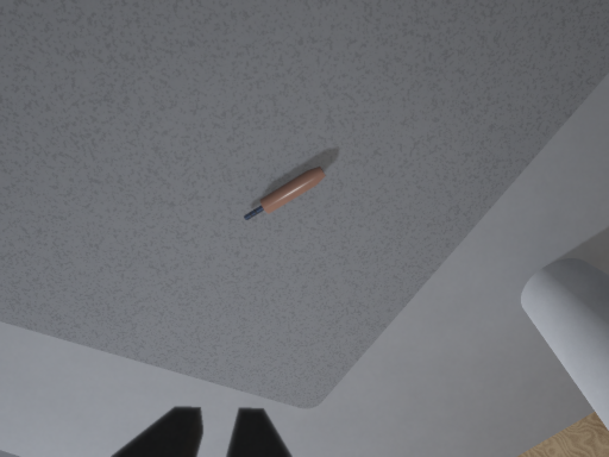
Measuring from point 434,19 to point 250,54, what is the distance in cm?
9.4

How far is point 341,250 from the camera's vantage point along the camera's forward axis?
9.96 inches

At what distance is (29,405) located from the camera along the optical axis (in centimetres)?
29.3

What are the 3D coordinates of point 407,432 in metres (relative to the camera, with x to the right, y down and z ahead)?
(0.098, 0.195, 0.364)

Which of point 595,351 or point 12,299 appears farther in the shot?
point 12,299

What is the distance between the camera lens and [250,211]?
232 millimetres

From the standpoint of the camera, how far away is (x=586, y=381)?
22.4 cm

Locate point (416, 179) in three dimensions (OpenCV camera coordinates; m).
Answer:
(0.069, -0.030, 0.233)

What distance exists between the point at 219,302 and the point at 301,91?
0.150 m

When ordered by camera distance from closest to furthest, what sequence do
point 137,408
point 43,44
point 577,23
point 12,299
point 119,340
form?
point 43,44, point 577,23, point 12,299, point 119,340, point 137,408

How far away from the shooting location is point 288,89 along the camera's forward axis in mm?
200

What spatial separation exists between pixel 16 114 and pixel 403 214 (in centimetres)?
22.1

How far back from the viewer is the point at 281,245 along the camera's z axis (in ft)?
0.807

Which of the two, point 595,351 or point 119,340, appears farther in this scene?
point 119,340

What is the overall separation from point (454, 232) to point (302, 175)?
0.374ft

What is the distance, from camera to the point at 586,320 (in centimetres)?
23.3

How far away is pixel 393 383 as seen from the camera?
0.327 m
